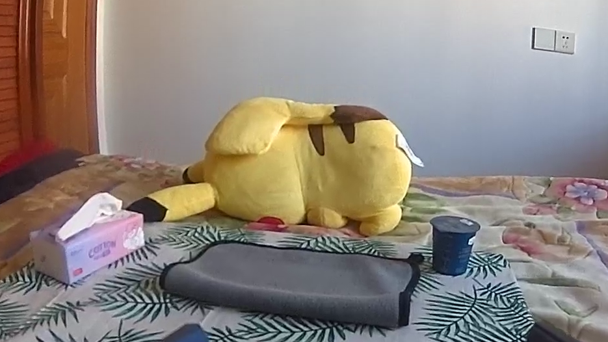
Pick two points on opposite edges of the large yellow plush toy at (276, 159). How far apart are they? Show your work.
Real span ≈ 20.9 cm
Edge pixels: (273, 216), (280, 99)
Span in pixels = √((280 - 273)² + (216 - 99)²) = 117 px
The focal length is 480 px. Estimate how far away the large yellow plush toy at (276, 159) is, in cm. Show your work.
Distance from the camera = focal length · real span / span in pixels = 480 · 20.9 / 117 = 85.7 cm
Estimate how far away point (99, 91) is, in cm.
182.8
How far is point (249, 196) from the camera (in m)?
0.802
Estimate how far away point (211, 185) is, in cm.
81.1
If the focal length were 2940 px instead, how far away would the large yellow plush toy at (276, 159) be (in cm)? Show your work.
Distance from the camera = focal length · real span / span in pixels = 2940 · 20.9 / 117 = 525.2 cm
